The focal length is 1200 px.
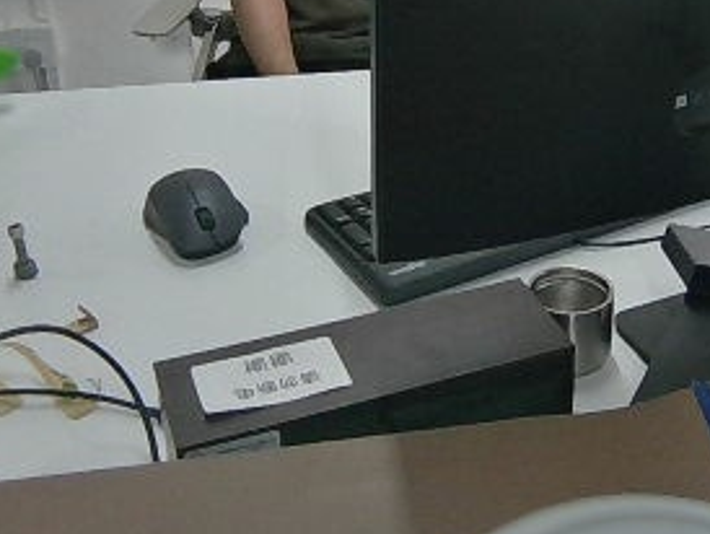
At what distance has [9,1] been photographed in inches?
94.44

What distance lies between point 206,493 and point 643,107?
0.982ft

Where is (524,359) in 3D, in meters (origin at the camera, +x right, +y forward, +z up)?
(0.096, 0.681, -0.052)

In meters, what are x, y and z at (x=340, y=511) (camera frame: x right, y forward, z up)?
(-0.005, 0.540, -0.106)

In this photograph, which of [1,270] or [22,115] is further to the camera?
[22,115]

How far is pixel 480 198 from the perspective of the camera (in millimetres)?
640

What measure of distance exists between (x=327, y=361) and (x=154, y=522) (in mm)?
174

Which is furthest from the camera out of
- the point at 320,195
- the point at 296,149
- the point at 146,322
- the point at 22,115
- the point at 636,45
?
the point at 22,115

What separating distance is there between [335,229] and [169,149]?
23.8cm

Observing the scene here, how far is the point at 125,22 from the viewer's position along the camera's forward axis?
243.6 cm

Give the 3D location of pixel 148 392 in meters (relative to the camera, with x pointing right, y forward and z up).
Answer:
(-0.128, 0.796, -0.078)

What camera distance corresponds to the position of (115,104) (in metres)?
1.171

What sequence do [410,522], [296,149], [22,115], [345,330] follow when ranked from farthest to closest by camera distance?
[22,115]
[296,149]
[345,330]
[410,522]

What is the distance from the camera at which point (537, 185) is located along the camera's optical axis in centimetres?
64.6

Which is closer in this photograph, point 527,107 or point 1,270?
point 527,107

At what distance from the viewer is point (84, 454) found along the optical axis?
2.456 feet

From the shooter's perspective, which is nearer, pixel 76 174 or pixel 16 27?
pixel 76 174

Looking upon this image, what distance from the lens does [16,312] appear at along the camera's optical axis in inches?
34.73

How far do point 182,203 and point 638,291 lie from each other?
13.84 inches

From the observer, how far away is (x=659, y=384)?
0.696 m

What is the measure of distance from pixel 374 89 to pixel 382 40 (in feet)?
0.095

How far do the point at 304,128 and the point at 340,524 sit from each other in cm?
62.6

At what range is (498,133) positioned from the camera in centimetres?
61.8
